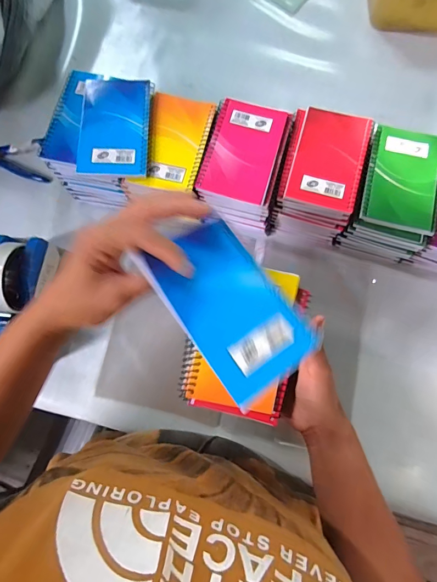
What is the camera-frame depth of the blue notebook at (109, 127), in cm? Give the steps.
Edges: (113, 78), (113, 175)
True size across the view: about 12.0 cm
Size in the image = 175 - 78 = 97 px
Focal length: about 360 px
Depth = focal length * true size / size in the image = 360 * 12.0 / 97 = 44.5 cm
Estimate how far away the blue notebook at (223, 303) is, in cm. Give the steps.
Edges: (175, 235), (280, 381)
True size across the view: about 13.0 cm
Size in the image = sqrt((280 - 175)^2 + (381 - 235)^2) = 180 px
Depth = focal length * true size / size in the image = 360 * 13.0 / 180 = 26.0 cm
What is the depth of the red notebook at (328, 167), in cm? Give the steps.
Edges: (340, 113), (317, 206)
True size across the view: about 11.6 cm
Size in the image = sqrt((340 - 317)^2 + (206 - 113)^2) = 96 px
Depth = focal length * true size / size in the image = 360 * 11.6 / 96 = 43.5 cm
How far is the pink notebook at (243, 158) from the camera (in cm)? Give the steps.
Edges: (255, 104), (228, 198)
True size across the view: about 11.8 cm
Size in the image = sqrt((255 - 228)^2 + (198 - 104)^2) = 98 px
Depth = focal length * true size / size in the image = 360 * 11.8 / 98 = 43.3 cm
